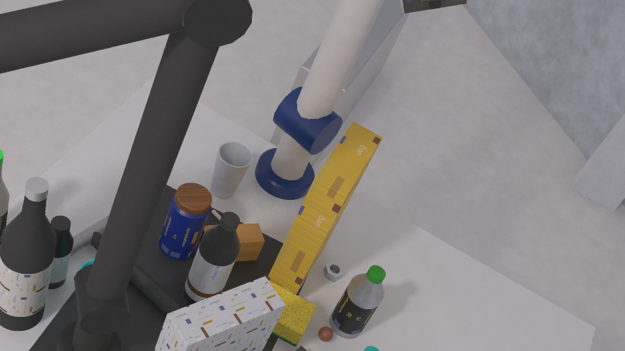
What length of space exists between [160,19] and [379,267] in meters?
0.73

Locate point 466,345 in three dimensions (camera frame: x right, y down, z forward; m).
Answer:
(0.288, 0.318, 1.606)

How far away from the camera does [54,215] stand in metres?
1.51

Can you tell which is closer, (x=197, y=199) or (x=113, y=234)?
(x=113, y=234)

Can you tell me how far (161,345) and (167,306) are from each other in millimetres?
197

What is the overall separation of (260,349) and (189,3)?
669 millimetres

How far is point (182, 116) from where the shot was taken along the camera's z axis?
969 mm

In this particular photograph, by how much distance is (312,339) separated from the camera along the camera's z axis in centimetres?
150.2

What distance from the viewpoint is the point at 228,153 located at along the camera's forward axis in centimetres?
164.4

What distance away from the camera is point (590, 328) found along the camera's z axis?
1.74 metres

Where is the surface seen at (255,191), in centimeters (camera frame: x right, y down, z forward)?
(-11.3, 3.3, 170.3)

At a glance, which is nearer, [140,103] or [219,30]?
[219,30]

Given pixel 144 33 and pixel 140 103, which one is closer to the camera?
pixel 144 33

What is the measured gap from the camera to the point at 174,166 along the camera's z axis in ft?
5.51

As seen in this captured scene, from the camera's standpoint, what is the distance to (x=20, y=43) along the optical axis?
81.0 centimetres

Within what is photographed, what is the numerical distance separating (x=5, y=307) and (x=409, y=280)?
75.6 cm

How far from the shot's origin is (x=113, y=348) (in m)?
1.32
